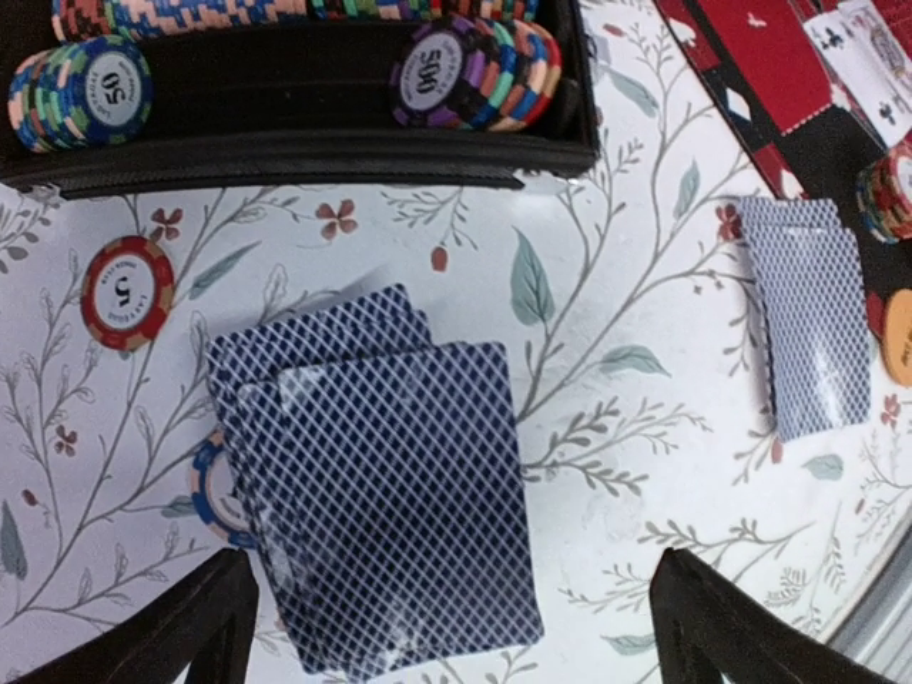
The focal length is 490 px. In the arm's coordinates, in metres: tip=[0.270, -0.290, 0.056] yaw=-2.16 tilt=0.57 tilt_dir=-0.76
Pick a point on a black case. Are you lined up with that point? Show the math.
Black case: at (258, 106)
Going straight down, the gripper lands at: (444, 547)
Offset right in the image: about -0.062 m
Offset up in the image: about 0.136 m
Image right, in the arm's axes = (cos(yaw), sin(yaw)) = (cos(-2.16), sin(-2.16)) = (-0.556, -0.831)
Image up, in the arm's axes = (-sin(yaw), cos(yaw)) = (0.831, -0.556)
Move = offset right * image right + offset up * image up = -0.062 * (-0.556, -0.831) + 0.136 * (0.831, -0.556) = (0.147, -0.024) m
New position = tip + move = (0.270, -0.290) + (0.147, -0.024) = (0.417, -0.314) m
Distance to move = sqrt(0.147^2 + (-0.024)^2) = 0.149 m
Lined up (within 0.02 m)? 0.149 >= 0.02, so no
